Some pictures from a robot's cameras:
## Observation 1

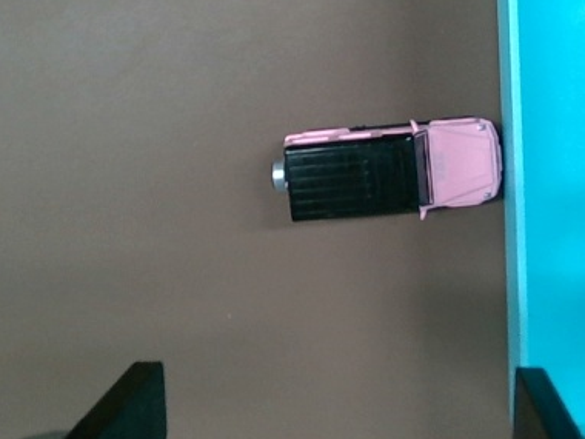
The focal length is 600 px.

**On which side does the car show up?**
Right

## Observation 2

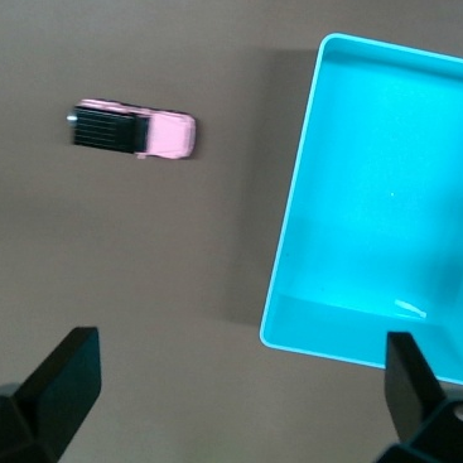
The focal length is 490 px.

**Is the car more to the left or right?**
Left

